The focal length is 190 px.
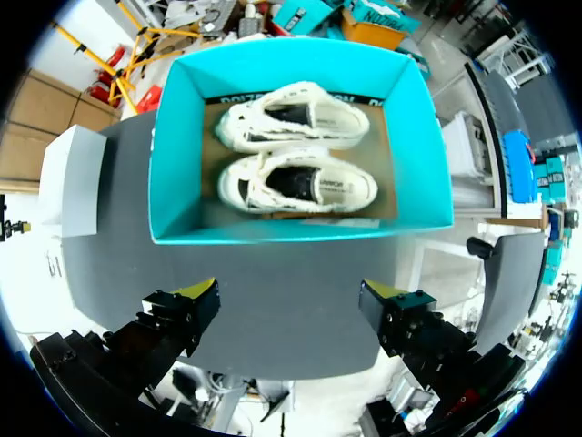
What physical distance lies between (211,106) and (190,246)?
292mm

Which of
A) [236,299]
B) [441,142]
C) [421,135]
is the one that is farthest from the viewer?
[236,299]

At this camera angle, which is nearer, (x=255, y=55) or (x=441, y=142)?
(x=441, y=142)

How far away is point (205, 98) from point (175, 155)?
16.3 centimetres

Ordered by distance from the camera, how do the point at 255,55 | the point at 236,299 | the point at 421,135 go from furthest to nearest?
the point at 236,299 → the point at 421,135 → the point at 255,55

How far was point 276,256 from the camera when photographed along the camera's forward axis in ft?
1.15

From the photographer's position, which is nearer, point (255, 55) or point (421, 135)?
point (255, 55)

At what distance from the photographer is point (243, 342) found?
13.87 inches

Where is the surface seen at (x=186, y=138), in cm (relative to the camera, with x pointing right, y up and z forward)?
(-17.7, 13.2, 27.7)

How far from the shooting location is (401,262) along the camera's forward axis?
0.35 meters

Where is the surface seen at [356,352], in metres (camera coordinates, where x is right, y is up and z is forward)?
(0.159, -0.327, 0.357)

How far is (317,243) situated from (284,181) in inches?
5.44

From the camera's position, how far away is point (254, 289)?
35.1 centimetres

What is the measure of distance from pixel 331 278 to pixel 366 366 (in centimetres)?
29.8

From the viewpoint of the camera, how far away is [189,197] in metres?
0.29

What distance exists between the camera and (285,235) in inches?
8.27

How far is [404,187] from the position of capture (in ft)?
1.03

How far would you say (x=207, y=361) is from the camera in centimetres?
35.2

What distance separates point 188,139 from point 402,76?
0.40m

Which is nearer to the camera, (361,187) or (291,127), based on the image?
(291,127)

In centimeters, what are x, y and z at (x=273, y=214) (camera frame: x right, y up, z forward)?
(-3.1, 0.3, 34.6)

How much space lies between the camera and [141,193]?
348mm

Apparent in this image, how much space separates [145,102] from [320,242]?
1.81 meters
